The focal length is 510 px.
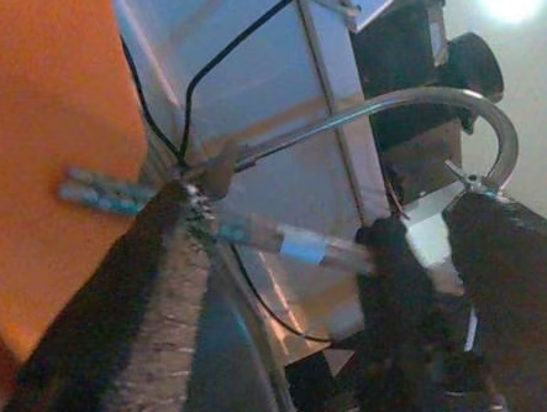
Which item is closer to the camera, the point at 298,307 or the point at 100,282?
the point at 100,282

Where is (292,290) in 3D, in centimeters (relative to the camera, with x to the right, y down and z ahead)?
(2.6, 11.7, 69.8)

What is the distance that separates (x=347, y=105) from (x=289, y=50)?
96 millimetres

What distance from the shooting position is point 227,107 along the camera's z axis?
544 millimetres

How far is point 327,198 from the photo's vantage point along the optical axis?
2.216ft

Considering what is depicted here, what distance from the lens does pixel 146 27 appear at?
18.54 inches

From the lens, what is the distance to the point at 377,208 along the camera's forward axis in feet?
2.197

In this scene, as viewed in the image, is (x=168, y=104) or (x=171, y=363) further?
(x=168, y=104)

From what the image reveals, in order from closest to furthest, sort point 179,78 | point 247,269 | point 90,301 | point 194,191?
point 90,301, point 194,191, point 179,78, point 247,269

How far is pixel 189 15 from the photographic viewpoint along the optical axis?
0.469 meters

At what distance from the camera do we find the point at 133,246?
78 millimetres

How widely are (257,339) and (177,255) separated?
0.558m

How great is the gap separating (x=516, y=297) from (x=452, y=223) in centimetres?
2.7

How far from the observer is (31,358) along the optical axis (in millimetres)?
65

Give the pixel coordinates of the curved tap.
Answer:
(430, 95)

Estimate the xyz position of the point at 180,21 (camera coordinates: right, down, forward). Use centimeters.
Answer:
(-8.9, -17.8, 47.3)

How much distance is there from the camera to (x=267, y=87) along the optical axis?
0.535 m

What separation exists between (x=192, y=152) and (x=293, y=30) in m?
0.166
